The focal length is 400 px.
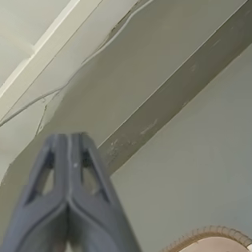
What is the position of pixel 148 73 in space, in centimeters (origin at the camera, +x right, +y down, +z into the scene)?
(4.0, -10.0, 75.9)

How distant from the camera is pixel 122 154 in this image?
782mm

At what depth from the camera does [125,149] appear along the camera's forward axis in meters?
0.777

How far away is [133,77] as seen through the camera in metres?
0.787

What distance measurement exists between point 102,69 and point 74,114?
0.122 m

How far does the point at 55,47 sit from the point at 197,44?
0.264m

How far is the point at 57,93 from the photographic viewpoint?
3.314 feet

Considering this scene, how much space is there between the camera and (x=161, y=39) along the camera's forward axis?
2.562ft

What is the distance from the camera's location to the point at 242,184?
59.2cm

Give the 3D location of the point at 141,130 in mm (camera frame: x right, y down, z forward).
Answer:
(26, 10, 759)

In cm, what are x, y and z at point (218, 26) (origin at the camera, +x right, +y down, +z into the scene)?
(15.1, -16.4, 68.1)

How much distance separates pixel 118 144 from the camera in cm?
76.7

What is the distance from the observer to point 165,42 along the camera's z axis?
77.0cm

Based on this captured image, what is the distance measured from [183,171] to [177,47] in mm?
227

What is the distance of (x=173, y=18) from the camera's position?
788mm

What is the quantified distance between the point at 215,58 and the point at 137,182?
0.851 feet
